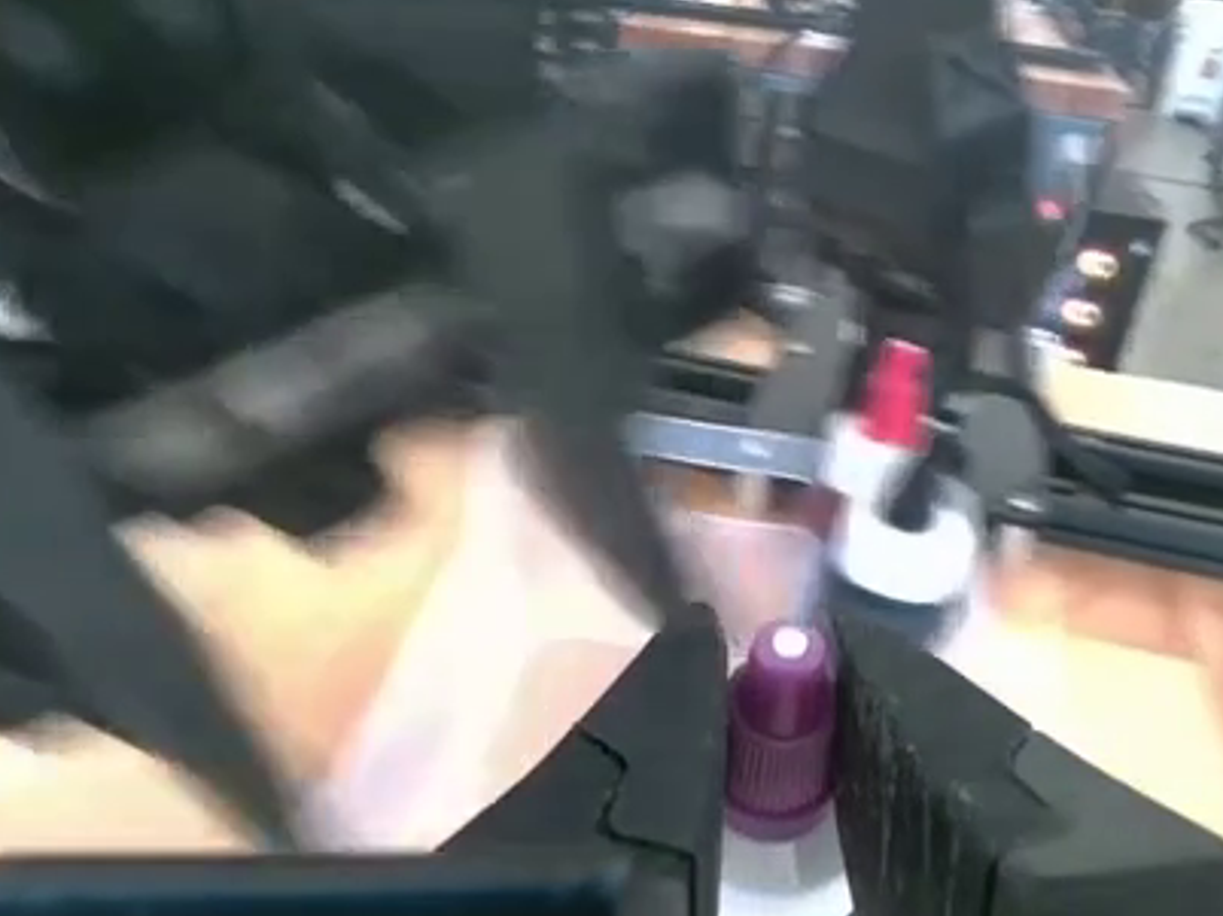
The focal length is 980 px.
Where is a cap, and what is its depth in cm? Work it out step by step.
Location: (783, 683)
Edge pixels: (781, 625), (781, 838)
Size in pixels = 838 - 625 = 213 px
Physical size ~ 2.2 cm
Distance from the camera = focal length * physical size / size in pixels = 980 * 2.2 / 213 = 10.1 cm
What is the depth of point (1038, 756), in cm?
6.9
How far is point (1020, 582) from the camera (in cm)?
38.0
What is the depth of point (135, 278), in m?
0.142
